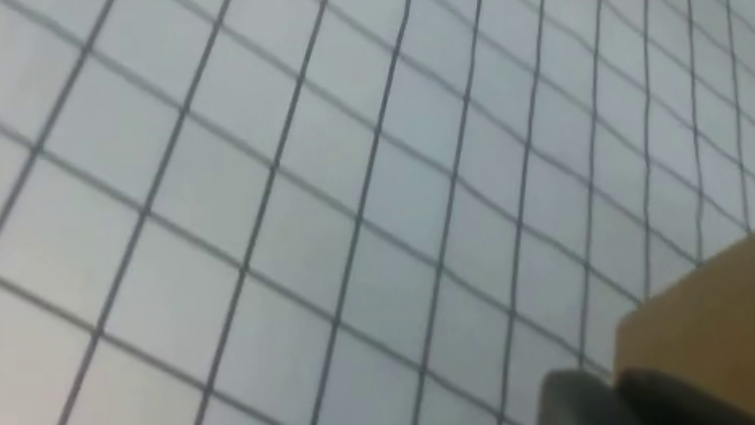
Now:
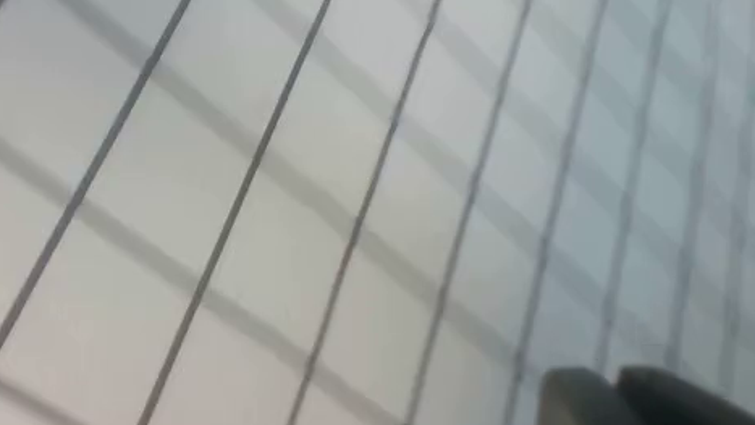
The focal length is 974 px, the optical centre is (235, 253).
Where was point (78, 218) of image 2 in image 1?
out of view
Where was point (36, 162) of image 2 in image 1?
out of view
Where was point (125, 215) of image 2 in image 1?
out of view
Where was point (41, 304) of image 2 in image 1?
out of view
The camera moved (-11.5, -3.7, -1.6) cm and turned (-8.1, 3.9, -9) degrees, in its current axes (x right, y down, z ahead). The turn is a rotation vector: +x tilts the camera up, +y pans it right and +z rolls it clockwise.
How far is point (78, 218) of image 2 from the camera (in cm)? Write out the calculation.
In image 1: out of view, so can't triangulate
Estimated depth: about 23.6 cm
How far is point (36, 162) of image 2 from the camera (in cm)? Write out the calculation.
In image 1: out of view, so can't triangulate
Estimated depth: about 23.2 cm
